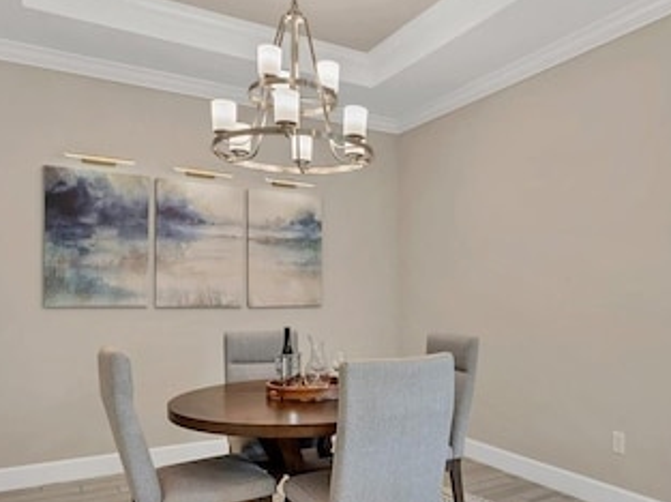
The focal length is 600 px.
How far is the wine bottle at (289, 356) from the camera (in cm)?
287.7
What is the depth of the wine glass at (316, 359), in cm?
299.8
